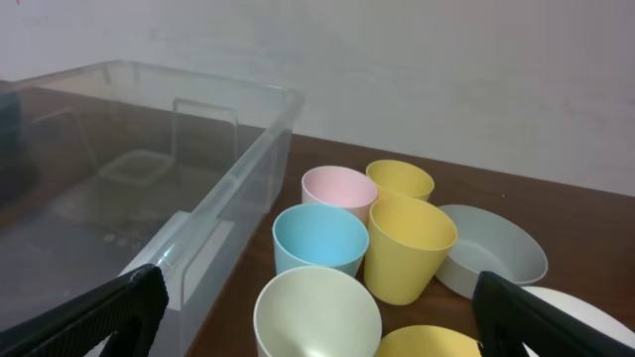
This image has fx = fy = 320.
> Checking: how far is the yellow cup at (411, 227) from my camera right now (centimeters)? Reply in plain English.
Maybe 32.2 cm.
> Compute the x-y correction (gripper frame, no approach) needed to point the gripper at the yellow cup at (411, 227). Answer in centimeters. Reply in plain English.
The sideways and vertical offset from the gripper's axis to the yellow cup at (411, 227) is 9.5 cm to the right and 10.8 cm down.
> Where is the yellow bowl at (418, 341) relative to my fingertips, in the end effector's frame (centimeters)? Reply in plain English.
The gripper should go 7.4 cm to the right, 13.2 cm down and 8.9 cm forward.
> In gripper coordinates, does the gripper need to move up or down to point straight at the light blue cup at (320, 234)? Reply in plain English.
Shift down.
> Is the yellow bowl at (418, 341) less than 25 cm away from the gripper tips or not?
yes
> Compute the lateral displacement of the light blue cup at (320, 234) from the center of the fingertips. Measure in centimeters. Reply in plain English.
Estimate: 0.5 cm to the right.
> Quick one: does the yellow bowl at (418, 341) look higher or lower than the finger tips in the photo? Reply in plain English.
The yellow bowl at (418, 341) is lower in the photo.
